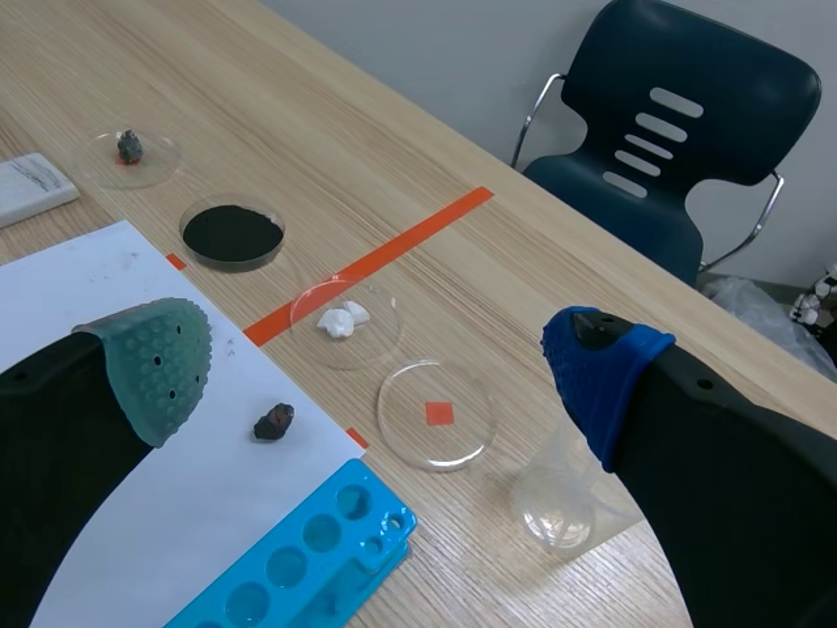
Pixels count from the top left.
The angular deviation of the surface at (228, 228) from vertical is 87 deg.
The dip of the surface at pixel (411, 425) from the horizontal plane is 0 deg.
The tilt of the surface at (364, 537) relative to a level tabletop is 3 deg.
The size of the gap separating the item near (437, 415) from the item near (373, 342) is 0.5 in.
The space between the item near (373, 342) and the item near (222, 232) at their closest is 1.7 in.
